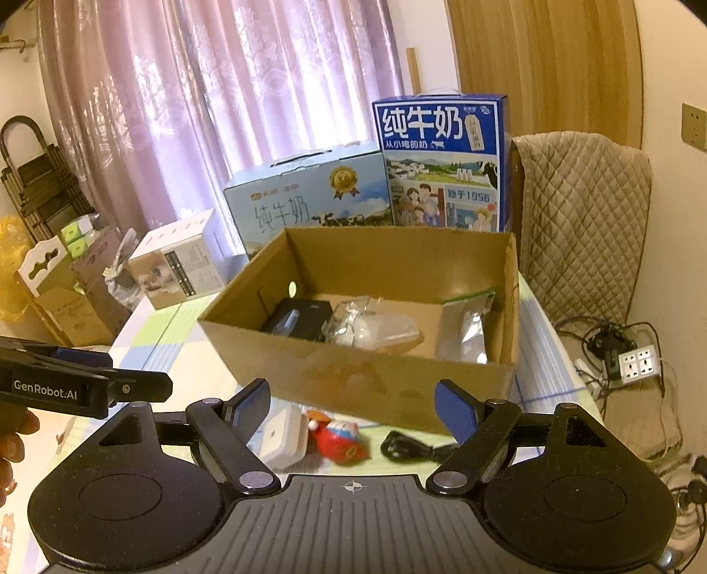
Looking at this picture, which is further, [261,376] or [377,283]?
[377,283]

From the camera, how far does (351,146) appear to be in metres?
0.55

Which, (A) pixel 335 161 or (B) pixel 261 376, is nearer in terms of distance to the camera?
(B) pixel 261 376

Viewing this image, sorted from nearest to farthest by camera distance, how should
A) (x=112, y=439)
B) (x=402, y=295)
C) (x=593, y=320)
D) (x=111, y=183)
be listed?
(x=112, y=439) → (x=402, y=295) → (x=593, y=320) → (x=111, y=183)

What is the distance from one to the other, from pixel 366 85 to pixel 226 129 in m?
0.65

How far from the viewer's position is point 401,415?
324 millimetres

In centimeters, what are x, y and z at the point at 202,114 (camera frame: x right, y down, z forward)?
(-67.4, -85.8, 119.2)

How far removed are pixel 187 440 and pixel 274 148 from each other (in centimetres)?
151.0

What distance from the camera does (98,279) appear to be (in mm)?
1012

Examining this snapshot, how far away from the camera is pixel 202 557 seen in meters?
0.04

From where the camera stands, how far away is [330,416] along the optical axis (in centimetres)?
37.2

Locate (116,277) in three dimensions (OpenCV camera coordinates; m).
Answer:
(-0.901, -0.108, 1.027)

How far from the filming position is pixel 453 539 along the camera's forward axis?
4.1 centimetres

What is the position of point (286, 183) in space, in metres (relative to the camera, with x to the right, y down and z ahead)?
(-0.110, -0.203, 0.513)

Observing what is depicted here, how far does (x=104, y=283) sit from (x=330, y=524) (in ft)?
4.59

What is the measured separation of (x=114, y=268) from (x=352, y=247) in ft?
3.52

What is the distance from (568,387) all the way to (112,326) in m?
1.43

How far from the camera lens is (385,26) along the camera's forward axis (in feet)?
3.20

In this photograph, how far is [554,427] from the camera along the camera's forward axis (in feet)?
0.23

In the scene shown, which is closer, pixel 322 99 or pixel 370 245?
pixel 370 245

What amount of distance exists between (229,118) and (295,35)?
0.48 meters

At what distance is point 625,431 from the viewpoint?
51.6 centimetres

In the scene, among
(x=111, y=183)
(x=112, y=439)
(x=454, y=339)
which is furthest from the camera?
(x=111, y=183)
